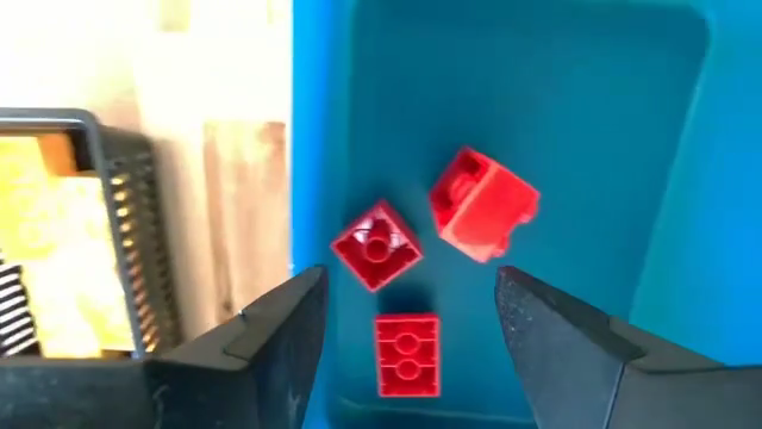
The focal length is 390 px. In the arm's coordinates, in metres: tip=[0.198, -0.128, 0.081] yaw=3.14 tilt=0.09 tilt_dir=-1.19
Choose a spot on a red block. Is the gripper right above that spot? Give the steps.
Red block: at (482, 200)
Spot straight below the gripper: (410, 206)
Offset right in the picture: about 0.023 m
Offset up in the picture: about 0.018 m
Picture right, in the arm's axes = (cos(yaw), sin(yaw)) = (cos(3.14), sin(3.14)) = (-1.000, 0.002)
Picture up, in the arm's axes = (-sin(yaw), cos(yaw)) = (-0.002, -1.000)
Move = offset right * picture right + offset up * picture up = 0.023 * (-1.000, 0.002) + 0.018 * (-0.002, -1.000) = (-0.023, -0.018) m
Goal = tip + move = (0.198, -0.128) + (-0.023, -0.018) = (0.175, -0.146) m
Length of the move = sqrt((-0.023)^2 + (-0.018)^2) = 0.029 m
Lined up (within 0.02 m)? 0.029 >= 0.02, so no
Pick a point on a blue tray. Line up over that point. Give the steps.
Blue tray: at (599, 91)
Spot straight below the gripper: (410, 206)
Offset right in the picture: about 0.090 m
Offset up in the picture: about 0.057 m
Picture right, in the arm's axes = (cos(yaw), sin(yaw)) = (cos(3.14), sin(3.14)) = (-1.000, 0.002)
Picture up, in the arm's axes = (-sin(yaw), cos(yaw)) = (-0.002, -1.000)
Move = offset right * picture right + offset up * picture up = 0.090 * (-1.000, 0.002) + 0.057 * (-0.002, -1.000) = (-0.090, -0.057) m
Goal = tip + move = (0.198, -0.128) + (-0.090, -0.057) = (0.108, -0.185) m
Length of the move = sqrt((-0.090)^2 + (-0.057)^2) = 0.107 m
Already lined up (within 0.02 m)? 0.107 >= 0.02, so no
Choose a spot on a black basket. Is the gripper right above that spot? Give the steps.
Black basket: at (112, 150)
Spot straight below the gripper: (410, 206)
Offset right in the picture: about -0.124 m
Offset up in the picture: about 0.034 m
Picture right, in the arm's axes = (cos(yaw), sin(yaw)) = (cos(3.14), sin(3.14)) = (-1.000, 0.002)
Picture up, in the arm's axes = (-sin(yaw), cos(yaw)) = (-0.002, -1.000)
Move = offset right * picture right + offset up * picture up = -0.124 * (-1.000, 0.002) + 0.034 * (-0.002, -1.000) = (0.124, -0.034) m
Goal = tip + move = (0.198, -0.128) + (0.124, -0.034) = (0.322, -0.162) m
Length of the move = sqrt(0.124^2 + (-0.034)^2) = 0.129 m
Lined up (within 0.02 m)? 0.129 >= 0.02, so no
